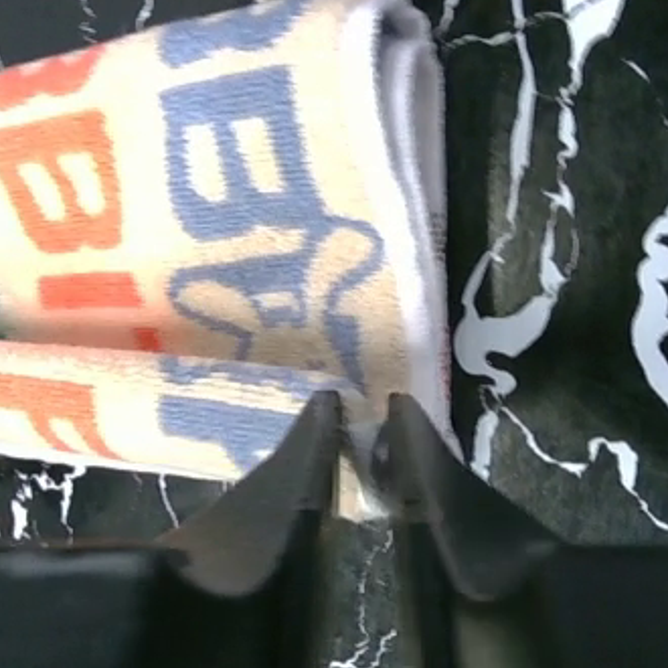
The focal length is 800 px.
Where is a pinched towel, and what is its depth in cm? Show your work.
Position in the image: (110, 252)
Edges: (56, 57), (152, 469)
Size in pixels = √((152 - 56)² + (469 - 57)²) = 423 px
Real size ≈ 10.4 cm
Depth = focal length × real size / size in pixels = 800 × 10.4 / 423 = 19.7 cm
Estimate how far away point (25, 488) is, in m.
0.267
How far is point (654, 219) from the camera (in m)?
0.159
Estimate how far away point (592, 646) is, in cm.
3.2
